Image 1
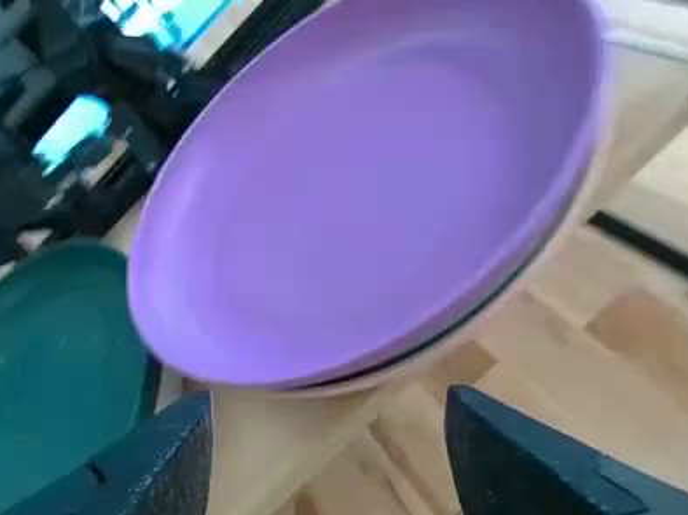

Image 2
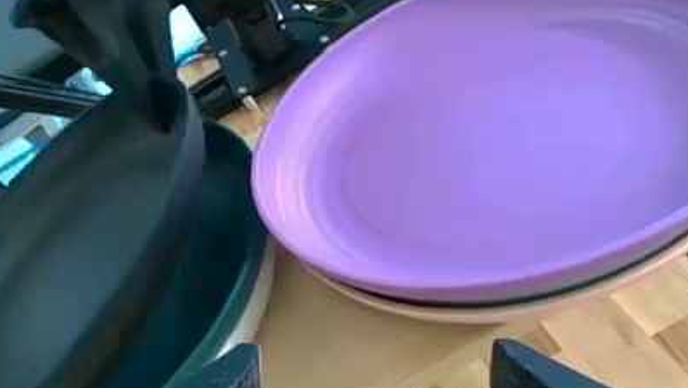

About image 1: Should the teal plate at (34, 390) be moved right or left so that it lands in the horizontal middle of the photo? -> Right.
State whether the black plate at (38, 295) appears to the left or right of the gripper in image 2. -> Left.
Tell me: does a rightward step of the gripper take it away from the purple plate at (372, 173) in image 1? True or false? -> False.
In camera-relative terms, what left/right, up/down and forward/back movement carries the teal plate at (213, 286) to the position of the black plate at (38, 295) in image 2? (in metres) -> Left by 0.095 m / down by 0.006 m / forward by 0.038 m.
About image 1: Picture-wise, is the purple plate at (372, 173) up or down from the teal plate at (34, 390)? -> Up.
